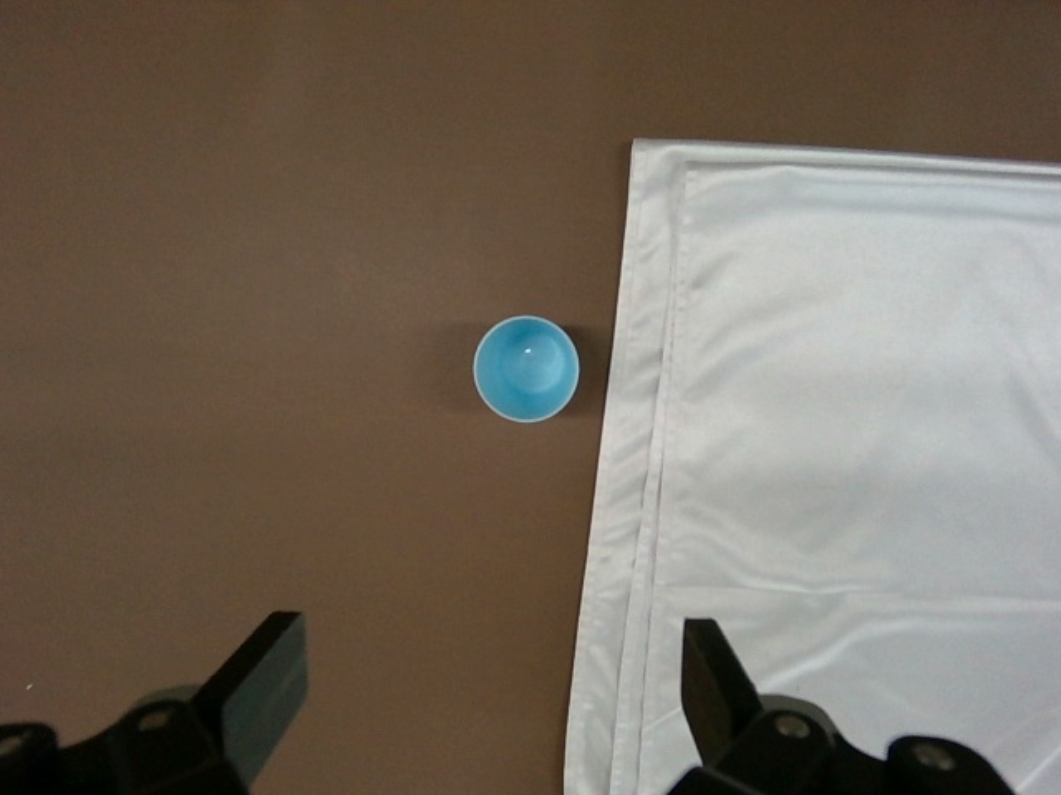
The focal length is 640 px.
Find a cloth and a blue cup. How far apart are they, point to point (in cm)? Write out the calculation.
Cloth: pixel (831, 467), depth ≈ 53.9 cm
Blue cup: pixel (524, 365), depth ≈ 54.5 cm
Offset across the image ≈ 27.2 cm
Depth offset = 54.5 - 53.9 = 0.6 cm
Total distance = √(offset across the image² + depth offset²) = √(27.2² + 0.6²) = 27.2 cm
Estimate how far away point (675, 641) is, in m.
0.56
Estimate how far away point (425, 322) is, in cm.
54.8
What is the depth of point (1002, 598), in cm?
54.3
